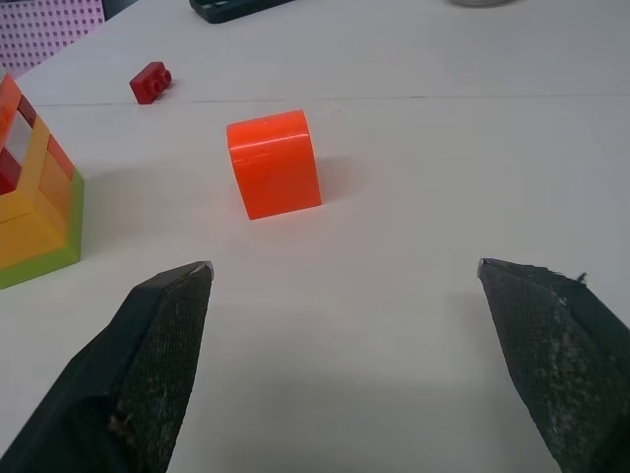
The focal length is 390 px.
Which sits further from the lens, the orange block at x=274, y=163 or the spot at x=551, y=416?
orange block at x=274, y=163

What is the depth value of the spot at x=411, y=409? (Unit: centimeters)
9.8

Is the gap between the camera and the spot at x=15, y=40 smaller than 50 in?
yes

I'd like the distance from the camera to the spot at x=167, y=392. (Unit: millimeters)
72

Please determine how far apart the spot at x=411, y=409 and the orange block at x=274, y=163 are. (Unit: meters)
0.101

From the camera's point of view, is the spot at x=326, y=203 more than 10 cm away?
yes

